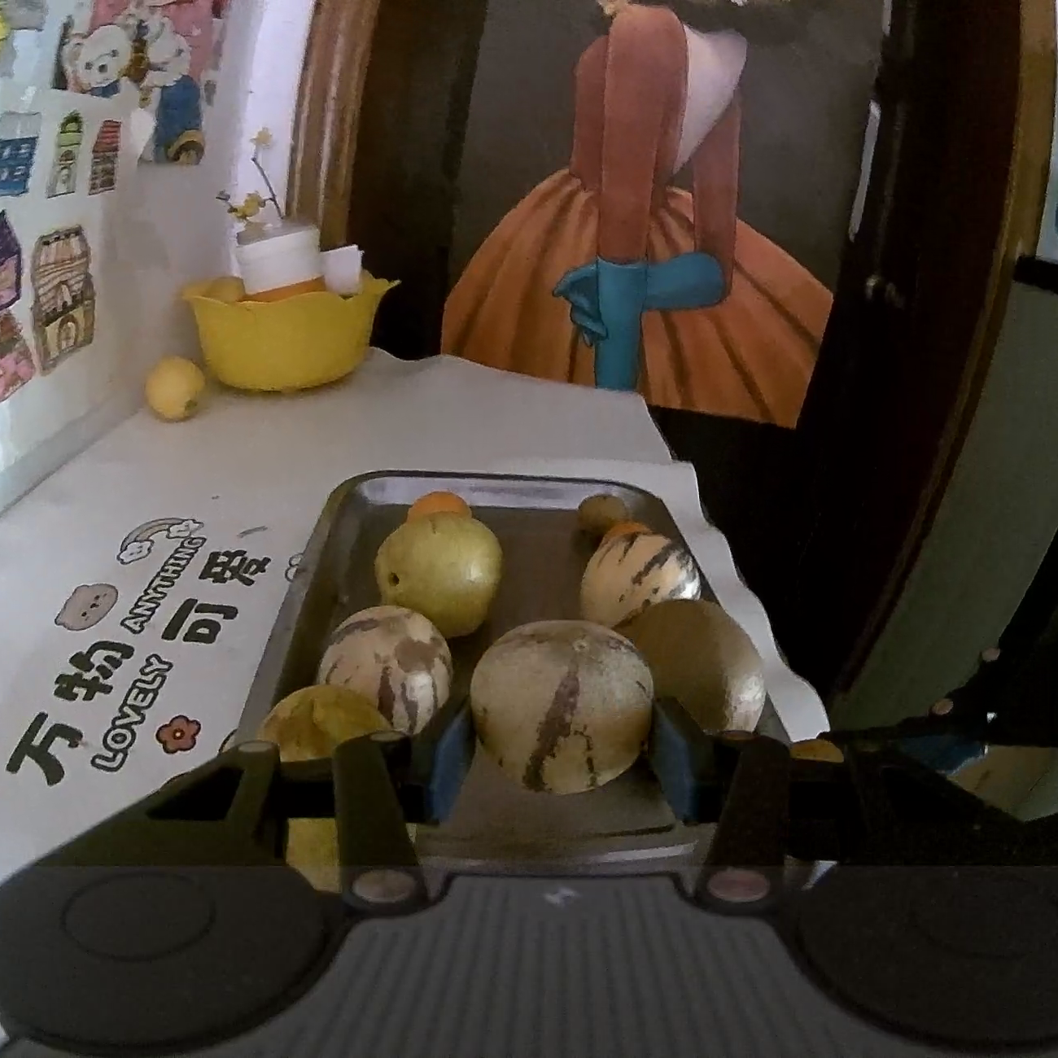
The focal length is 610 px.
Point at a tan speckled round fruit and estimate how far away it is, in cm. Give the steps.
Pixel: (557, 692)
Edge pixels: (471, 707), (651, 707)
Size in pixels = 651 − 471 = 180 px
Real size ≈ 4.5 cm
Distance from the camera = focal length × real size / size in pixels = 610 × 4.5 / 180 = 15.2 cm
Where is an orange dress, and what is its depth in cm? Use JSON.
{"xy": [739, 358], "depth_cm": 88.6}
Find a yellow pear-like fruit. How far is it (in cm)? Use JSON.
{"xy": [173, 387], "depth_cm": 41.4}
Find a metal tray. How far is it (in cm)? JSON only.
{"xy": [499, 820], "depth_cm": 19.1}
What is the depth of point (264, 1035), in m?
0.033
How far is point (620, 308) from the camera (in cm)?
83.5
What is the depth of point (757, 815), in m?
0.077
